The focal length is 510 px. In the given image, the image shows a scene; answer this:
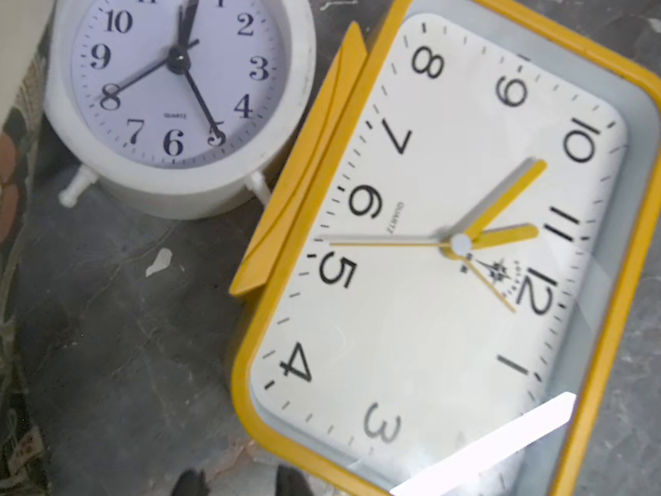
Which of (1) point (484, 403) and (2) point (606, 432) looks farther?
(2) point (606, 432)

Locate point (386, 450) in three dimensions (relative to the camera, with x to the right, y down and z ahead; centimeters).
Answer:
(1.4, 5.4, 15.9)

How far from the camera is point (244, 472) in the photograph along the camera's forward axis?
17.5cm

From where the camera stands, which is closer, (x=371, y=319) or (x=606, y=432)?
(x=371, y=319)

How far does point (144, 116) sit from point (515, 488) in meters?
0.151

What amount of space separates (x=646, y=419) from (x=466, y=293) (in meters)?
0.093

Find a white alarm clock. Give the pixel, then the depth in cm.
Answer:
(179, 62), 14.9 cm

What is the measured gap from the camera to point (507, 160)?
17.6 centimetres

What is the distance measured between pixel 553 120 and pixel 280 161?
9.2 centimetres

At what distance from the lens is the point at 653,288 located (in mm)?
216

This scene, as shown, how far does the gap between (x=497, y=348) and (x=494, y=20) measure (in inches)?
3.83

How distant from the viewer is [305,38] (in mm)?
150

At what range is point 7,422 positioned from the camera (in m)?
0.147

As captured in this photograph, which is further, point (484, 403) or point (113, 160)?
point (484, 403)

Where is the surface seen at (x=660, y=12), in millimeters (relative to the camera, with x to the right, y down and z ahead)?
(132, -92, 228)

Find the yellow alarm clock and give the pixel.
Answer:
(450,274)

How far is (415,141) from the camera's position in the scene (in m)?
0.169

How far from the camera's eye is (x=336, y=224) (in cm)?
16.0

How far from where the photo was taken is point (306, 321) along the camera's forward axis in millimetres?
156
